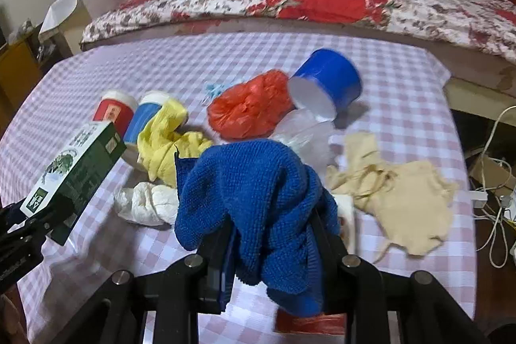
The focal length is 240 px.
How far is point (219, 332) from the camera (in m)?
0.150
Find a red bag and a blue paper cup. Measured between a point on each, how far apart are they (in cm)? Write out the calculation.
Red bag: pixel (250, 109), depth ≈ 26.8 cm
Blue paper cup: pixel (327, 82), depth ≈ 24.6 cm
Offset in the image plane ≈ 8.7 cm
Depth offset = 26.8 - 24.6 = 2.2 cm
Distance = √(offset in the image plane² + depth offset²) = √(8.7² + 2.2²) = 9.0 cm
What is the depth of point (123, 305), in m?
0.052
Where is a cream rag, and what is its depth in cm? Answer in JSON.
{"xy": [409, 197], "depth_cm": 17.3}
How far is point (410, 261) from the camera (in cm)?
16.8
